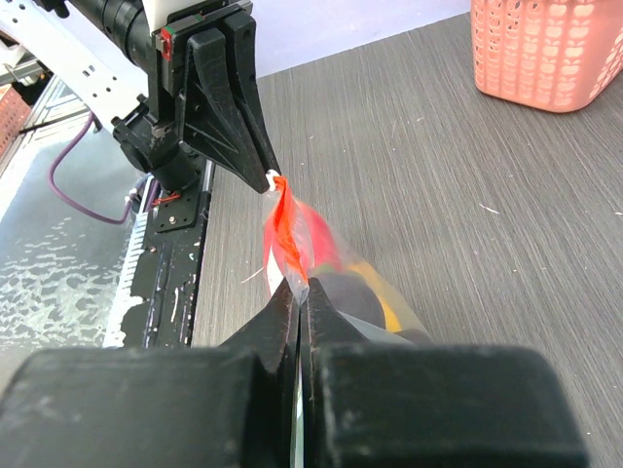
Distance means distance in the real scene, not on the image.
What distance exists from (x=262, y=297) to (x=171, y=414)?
0.445 metres

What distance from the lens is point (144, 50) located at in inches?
10.22

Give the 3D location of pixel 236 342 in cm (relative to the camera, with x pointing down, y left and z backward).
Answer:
(2.2, 1.5, -8.2)

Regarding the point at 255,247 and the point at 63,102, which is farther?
the point at 63,102

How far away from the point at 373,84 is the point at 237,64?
43.7 cm

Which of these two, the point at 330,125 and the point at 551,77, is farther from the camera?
the point at 330,125

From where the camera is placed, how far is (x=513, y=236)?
415mm

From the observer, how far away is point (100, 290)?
558 mm

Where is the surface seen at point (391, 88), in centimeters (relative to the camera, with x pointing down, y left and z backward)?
(-24.3, -13.9, -61.9)

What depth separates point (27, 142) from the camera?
0.914 meters

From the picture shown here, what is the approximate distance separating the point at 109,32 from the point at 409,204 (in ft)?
1.173

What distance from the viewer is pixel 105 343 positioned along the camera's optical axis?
1.640 feet

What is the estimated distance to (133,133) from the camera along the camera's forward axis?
0.506 metres

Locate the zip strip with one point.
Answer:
(283,234)

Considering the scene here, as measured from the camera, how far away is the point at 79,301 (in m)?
0.558

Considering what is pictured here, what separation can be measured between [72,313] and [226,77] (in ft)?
1.510

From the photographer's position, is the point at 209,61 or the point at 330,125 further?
the point at 330,125

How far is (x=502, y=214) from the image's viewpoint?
0.434 m
